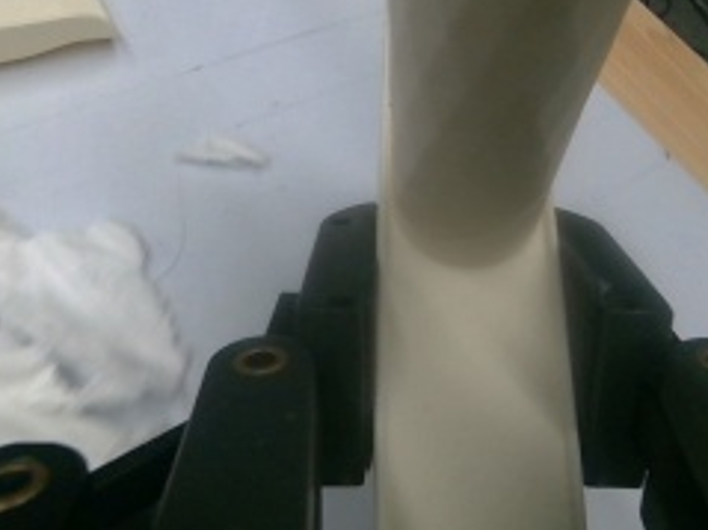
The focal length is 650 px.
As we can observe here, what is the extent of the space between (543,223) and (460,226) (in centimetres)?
1.4

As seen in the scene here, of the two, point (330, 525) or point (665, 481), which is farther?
point (330, 525)

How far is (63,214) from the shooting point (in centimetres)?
20.0

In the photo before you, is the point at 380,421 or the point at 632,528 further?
the point at 632,528

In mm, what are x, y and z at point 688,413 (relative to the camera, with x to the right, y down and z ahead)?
(35, 15, 64)

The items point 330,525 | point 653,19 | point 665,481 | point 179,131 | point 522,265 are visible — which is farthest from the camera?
point 653,19

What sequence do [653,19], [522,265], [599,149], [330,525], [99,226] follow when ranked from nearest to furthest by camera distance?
1. [522,265]
2. [330,525]
3. [99,226]
4. [599,149]
5. [653,19]

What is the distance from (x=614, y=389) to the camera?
7.8 cm

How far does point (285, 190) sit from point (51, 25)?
9.3 centimetres

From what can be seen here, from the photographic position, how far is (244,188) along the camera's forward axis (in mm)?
216

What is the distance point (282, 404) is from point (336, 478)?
0.059 ft

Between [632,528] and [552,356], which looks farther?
[632,528]

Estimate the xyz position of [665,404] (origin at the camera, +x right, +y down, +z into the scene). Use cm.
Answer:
(3.5, 1.6, 7.0)

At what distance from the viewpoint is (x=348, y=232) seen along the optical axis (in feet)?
0.333

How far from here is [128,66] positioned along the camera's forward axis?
23.2 centimetres

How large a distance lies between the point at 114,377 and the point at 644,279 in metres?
0.144

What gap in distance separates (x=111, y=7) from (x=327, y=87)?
0.086 metres

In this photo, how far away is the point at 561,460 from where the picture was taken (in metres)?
0.076

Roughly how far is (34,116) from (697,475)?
217 mm

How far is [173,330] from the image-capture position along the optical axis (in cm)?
18.8

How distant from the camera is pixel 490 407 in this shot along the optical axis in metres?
0.080

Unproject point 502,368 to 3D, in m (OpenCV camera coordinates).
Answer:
(0.019, 0.013, 0.083)

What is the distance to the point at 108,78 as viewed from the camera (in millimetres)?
228
